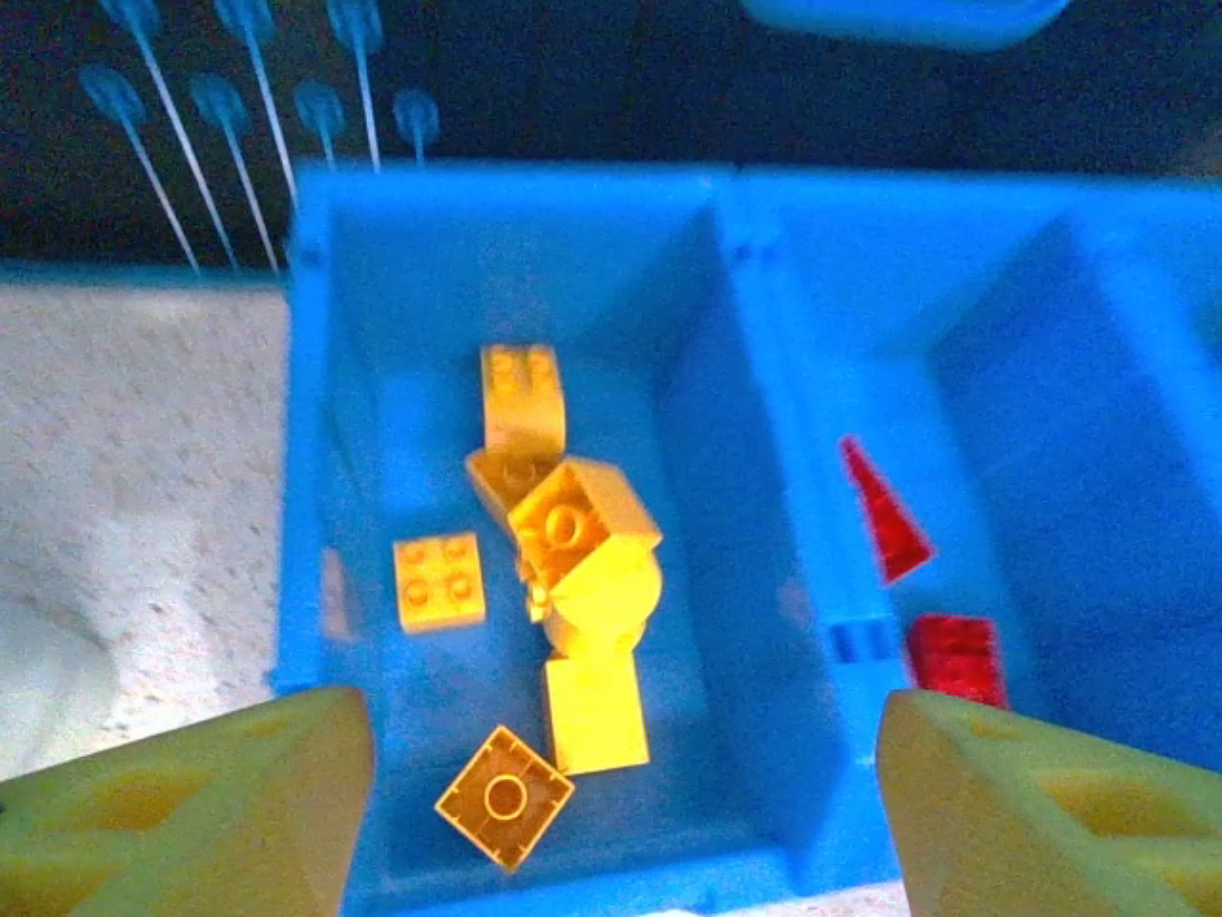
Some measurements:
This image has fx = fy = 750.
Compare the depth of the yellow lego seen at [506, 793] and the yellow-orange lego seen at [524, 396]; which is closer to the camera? The nearer one is the yellow lego.
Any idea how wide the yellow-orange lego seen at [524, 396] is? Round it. About 3 cm across.
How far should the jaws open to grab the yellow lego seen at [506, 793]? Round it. 3 cm or so.
